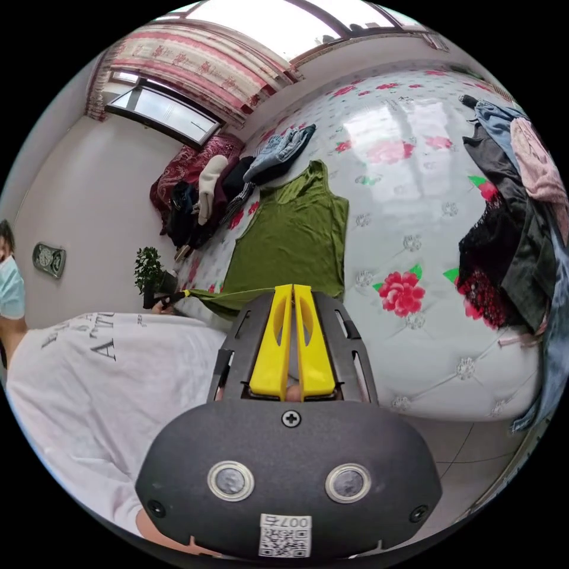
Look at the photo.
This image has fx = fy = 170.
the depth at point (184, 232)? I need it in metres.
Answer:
approx. 0.885 m
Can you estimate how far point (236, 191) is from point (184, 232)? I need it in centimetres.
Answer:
approx. 42.2 cm
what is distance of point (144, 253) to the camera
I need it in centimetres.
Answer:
approx. 102.1 cm
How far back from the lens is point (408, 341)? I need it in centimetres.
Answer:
approx. 20.5 cm
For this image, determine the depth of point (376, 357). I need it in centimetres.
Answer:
approx. 23.2 cm
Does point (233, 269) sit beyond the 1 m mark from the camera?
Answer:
no
